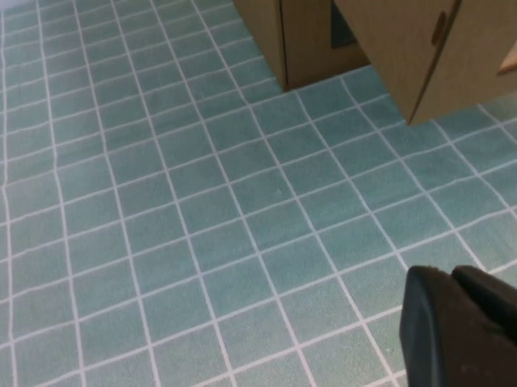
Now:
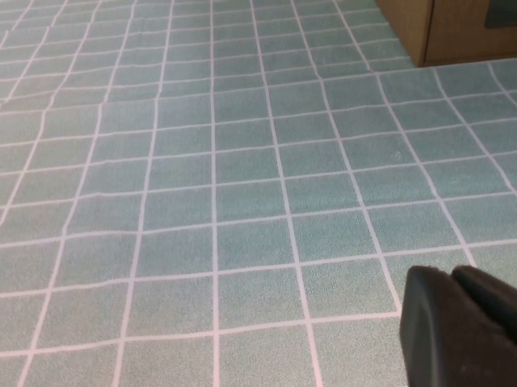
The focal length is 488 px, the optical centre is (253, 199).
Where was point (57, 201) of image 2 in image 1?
out of view
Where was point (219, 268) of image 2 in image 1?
[152, 340]
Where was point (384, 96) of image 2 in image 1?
[259, 128]
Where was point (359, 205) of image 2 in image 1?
[254, 251]
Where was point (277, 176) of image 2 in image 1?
[183, 234]
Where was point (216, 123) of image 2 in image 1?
[117, 186]
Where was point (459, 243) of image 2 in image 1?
[333, 272]
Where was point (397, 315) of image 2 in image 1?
[295, 349]
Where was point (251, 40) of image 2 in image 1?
[130, 77]
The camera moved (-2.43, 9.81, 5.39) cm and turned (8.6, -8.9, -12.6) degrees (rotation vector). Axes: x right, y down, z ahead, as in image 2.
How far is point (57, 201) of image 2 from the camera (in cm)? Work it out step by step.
In image 1: out of view, so can't triangulate
Depth ≈ 33.7 cm
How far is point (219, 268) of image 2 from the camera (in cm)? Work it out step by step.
In image 1: (152, 340)
Lens distortion: small
With the camera's turn undone = (152, 340) rotated by (-8.6, 8.9, 12.6) degrees = (188, 400)
Disparity in y = 400 - 268 = 132 px
Pixels from centre = 400 - 199 = 201 px
Depth = (focal length · move down - pixels from centre · move ahead) / disparity = (488 · 9.81 - 201 · 5.39) / 132 = (4787.28 - 1083.39) / 132 = 3703.89 / 132 = 28.1 cm
